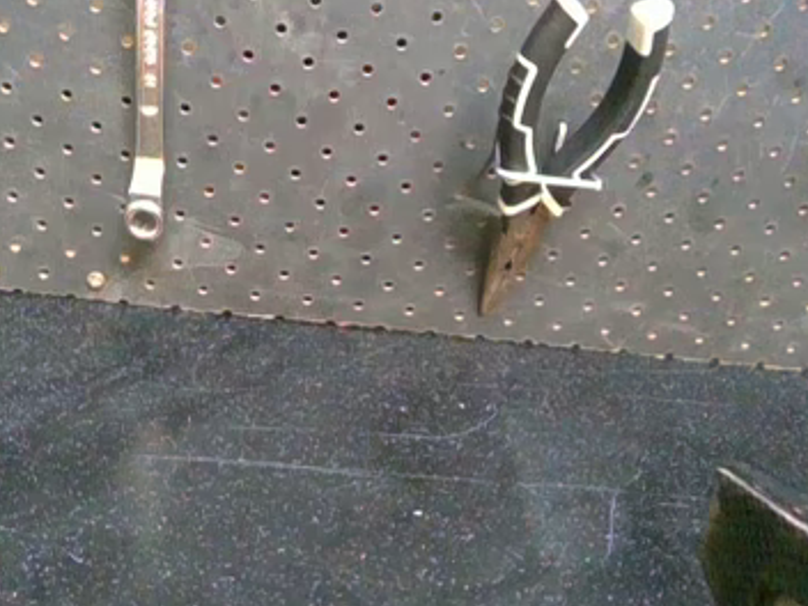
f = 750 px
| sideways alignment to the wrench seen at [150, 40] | Left: 4 inches. |
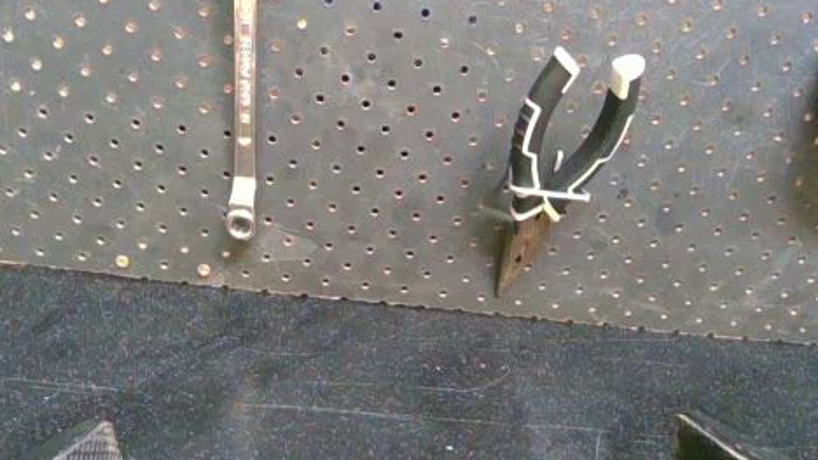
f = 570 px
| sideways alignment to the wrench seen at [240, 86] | Left: 4 inches. |
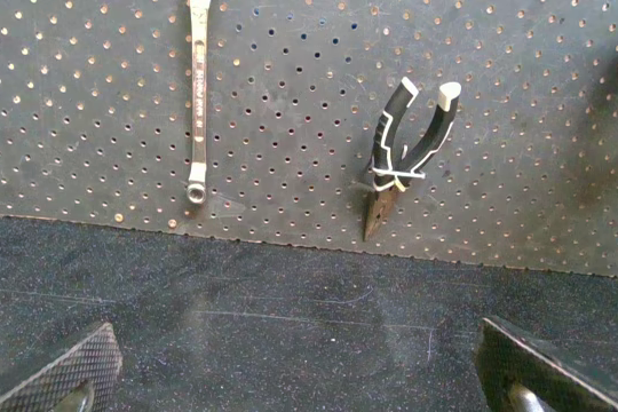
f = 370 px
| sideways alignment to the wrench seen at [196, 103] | Left: 4 inches. |
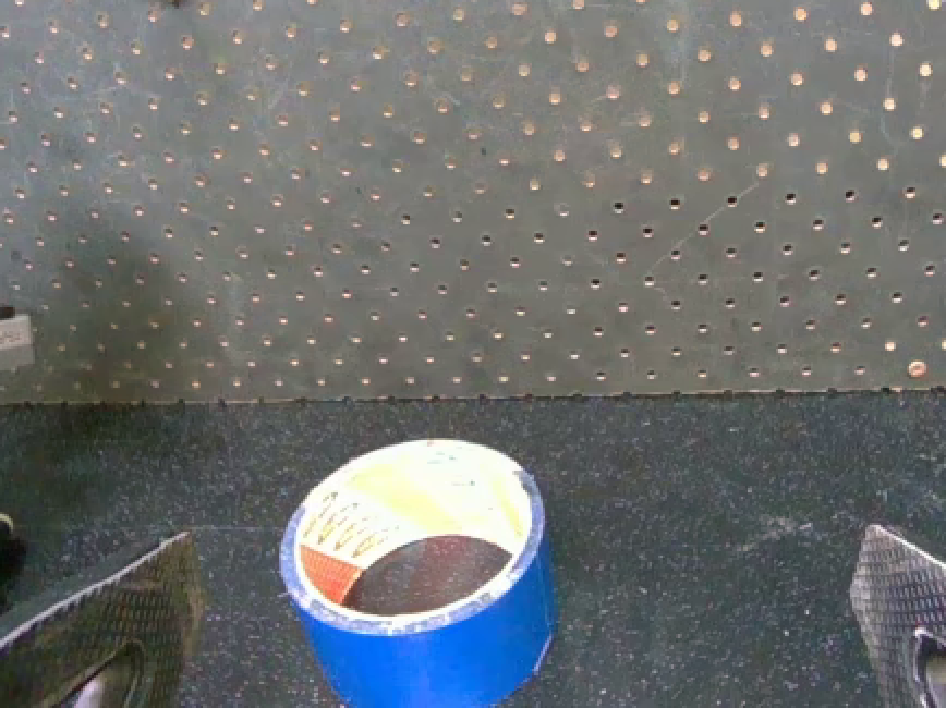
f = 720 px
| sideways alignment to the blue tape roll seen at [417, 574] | Left: 2 inches. |
